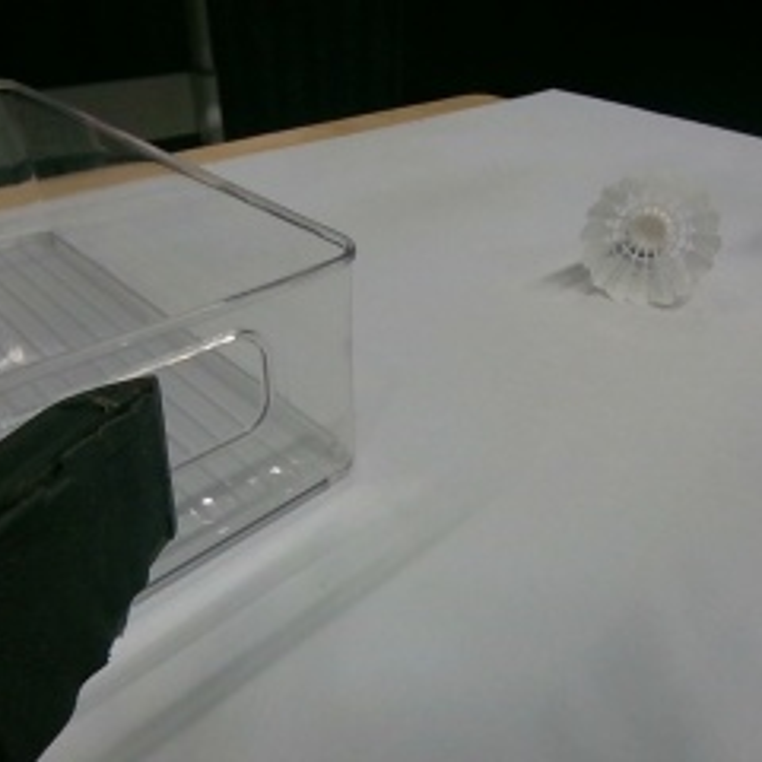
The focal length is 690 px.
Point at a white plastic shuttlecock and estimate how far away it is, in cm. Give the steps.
Location: (652, 227)
Endpoints: (585, 242), (719, 242)
Size in the image = 719 - 585 = 134 px
Physical size ≈ 6.3 cm
Depth = focal length × physical size / size in the image = 690 × 6.3 / 134 = 32.4 cm
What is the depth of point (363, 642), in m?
0.175
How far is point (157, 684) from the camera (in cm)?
16.2
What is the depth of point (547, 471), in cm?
23.3
